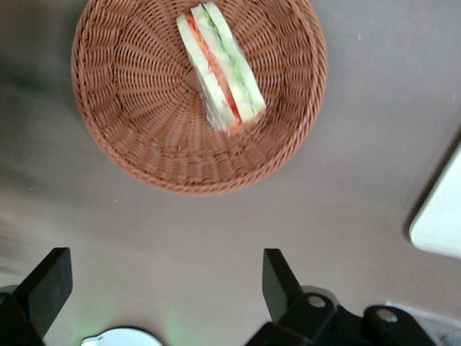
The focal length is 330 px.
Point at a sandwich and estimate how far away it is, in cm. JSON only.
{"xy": [221, 68], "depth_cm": 32.9}
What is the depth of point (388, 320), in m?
0.093
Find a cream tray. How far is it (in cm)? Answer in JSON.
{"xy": [444, 212], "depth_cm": 48.2}
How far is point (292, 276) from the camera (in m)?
0.122
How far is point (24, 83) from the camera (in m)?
0.445
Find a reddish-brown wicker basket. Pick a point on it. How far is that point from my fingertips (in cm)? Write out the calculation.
Where the fingertips would meet: at (169, 252), depth ≈ 16.3 cm
Reddish-brown wicker basket: at (134, 93), depth ≈ 42.9 cm
Forward = object depth - fingertip depth = 42.9 - 16.3 = 26.6 cm
Right of the fingertips ≈ -6.7 cm
Down from the fingertips ≈ -12.5 cm
Total distance = √(forward² + right² + down²) = √(26.6² + (-6.7)² + (-12.5)²) = 30.1 cm
